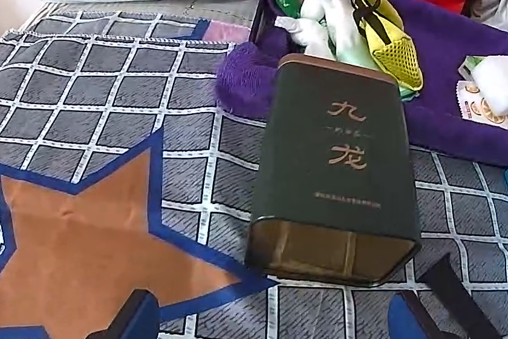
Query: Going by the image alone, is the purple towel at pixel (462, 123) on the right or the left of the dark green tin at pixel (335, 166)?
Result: right
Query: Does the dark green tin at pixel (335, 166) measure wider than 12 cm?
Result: no
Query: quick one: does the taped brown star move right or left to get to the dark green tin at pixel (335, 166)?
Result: right
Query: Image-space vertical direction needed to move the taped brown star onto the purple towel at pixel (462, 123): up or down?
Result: up
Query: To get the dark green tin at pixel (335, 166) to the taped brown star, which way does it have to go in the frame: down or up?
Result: down
